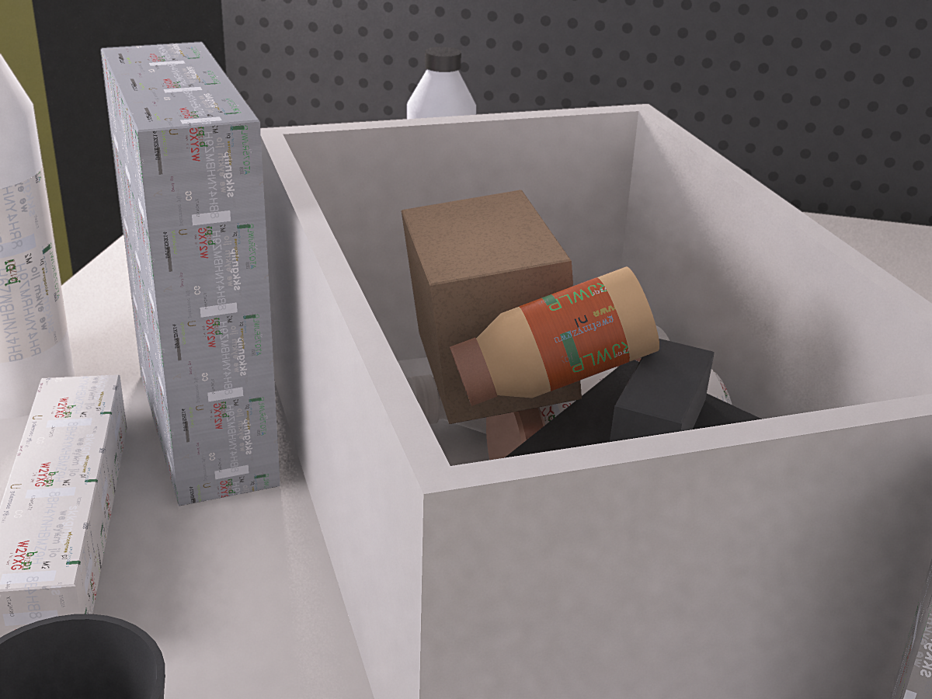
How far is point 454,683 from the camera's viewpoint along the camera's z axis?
427 mm

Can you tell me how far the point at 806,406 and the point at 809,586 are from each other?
0.16 metres

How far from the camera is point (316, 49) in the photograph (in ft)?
3.67

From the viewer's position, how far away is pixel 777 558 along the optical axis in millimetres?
447

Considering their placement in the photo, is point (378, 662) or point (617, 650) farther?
point (378, 662)

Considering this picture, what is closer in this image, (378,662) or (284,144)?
(378,662)

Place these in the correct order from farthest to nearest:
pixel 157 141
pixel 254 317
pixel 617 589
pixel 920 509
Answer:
pixel 254 317, pixel 157 141, pixel 920 509, pixel 617 589

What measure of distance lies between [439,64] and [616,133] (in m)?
0.24

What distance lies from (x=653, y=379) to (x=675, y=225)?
21.5cm

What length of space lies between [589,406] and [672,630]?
0.531 ft

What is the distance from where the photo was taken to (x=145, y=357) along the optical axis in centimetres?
70.0

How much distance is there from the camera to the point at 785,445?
0.42 metres

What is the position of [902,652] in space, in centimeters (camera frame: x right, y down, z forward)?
(19.2, 13.3, 50.1)

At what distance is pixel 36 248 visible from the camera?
0.68 m

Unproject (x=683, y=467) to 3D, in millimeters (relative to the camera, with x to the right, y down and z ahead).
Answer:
(78, 42, 408)

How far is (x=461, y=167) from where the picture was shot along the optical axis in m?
0.73

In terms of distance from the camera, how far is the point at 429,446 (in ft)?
1.32
